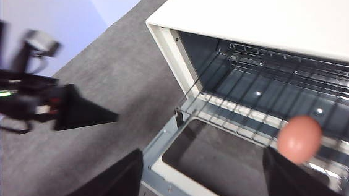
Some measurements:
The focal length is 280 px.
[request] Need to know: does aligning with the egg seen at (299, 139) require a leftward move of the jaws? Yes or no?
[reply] no
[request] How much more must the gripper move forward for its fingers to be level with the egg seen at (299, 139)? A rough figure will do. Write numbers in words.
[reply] eighteen centimetres
